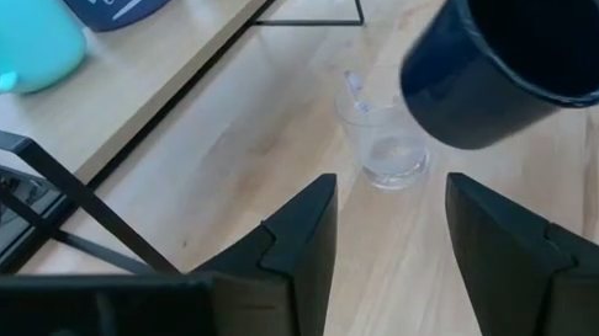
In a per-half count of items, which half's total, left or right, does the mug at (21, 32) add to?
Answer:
left
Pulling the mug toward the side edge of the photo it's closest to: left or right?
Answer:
left
